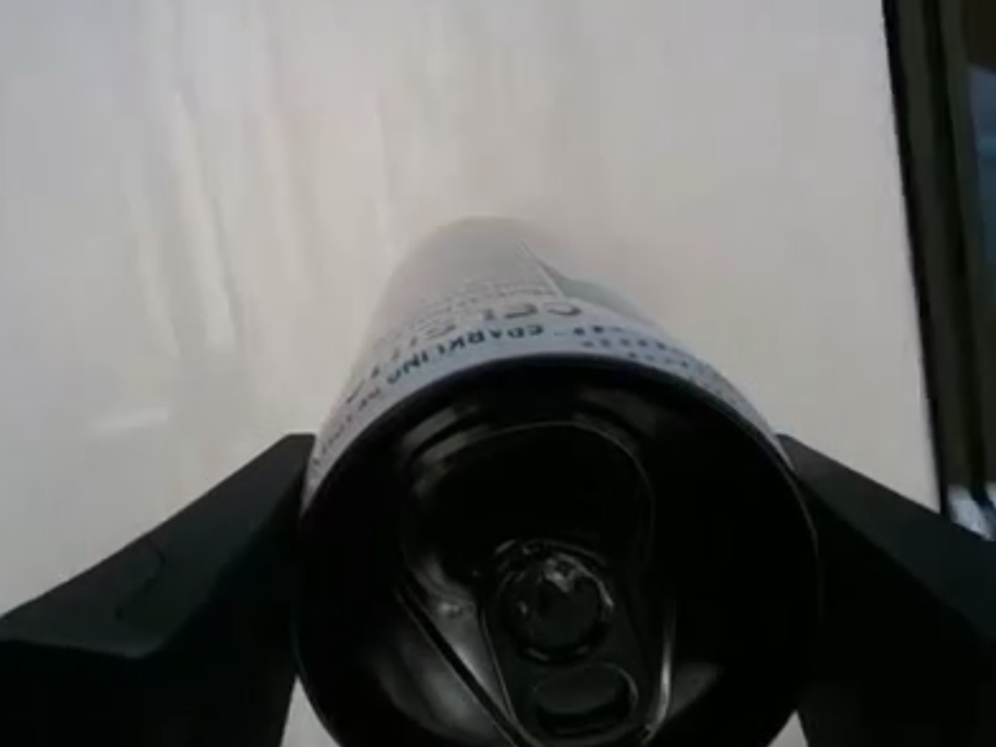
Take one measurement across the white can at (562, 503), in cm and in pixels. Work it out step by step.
Real span ≈ 5.1 cm
Endpoints: (306, 503), (804, 503)
Apparent span = 804 - 306 = 498 px
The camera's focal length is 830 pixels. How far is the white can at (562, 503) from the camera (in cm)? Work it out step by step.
Depth = focal length × real span / apparent span = 830 × 5.1 / 498 = 8.5 cm
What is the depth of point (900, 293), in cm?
27.9
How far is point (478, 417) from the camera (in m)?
0.082
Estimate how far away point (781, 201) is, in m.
0.279
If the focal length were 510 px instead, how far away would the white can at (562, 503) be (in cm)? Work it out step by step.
Depth = focal length × real span / apparent span = 510 × 5.1 / 498 = 5.2 cm
